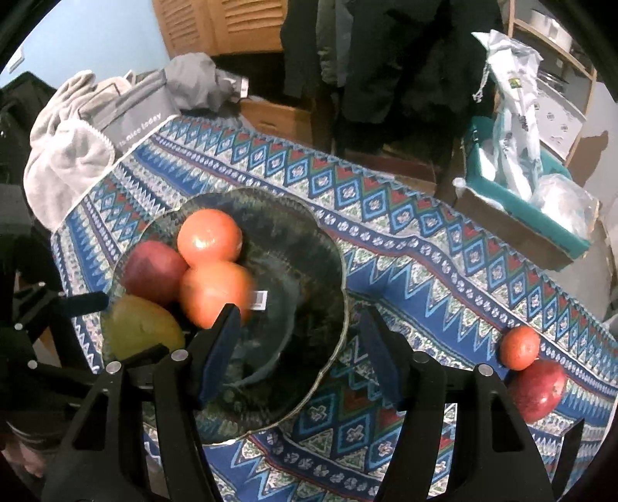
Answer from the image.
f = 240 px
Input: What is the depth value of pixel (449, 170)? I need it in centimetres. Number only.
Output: 48.1
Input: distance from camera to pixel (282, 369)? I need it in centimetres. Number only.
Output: 18.1
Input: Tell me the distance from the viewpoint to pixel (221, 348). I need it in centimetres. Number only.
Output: 8.7
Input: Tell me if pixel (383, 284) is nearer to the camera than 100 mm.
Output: no
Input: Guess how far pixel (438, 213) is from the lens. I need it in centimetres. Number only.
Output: 22.1
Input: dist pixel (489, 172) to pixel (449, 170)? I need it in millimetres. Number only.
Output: 140
